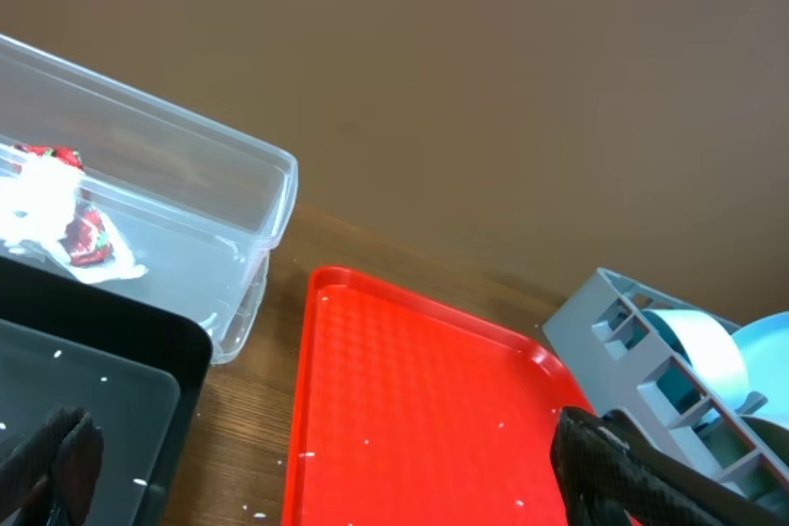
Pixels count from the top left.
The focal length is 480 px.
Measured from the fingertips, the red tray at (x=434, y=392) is 0.327 m away.
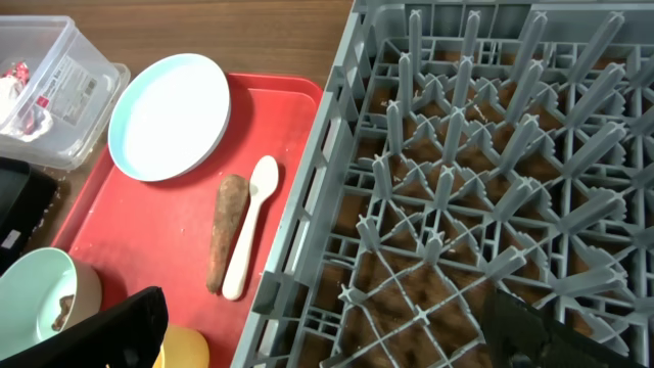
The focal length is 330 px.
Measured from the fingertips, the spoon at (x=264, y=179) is 0.290 m away.
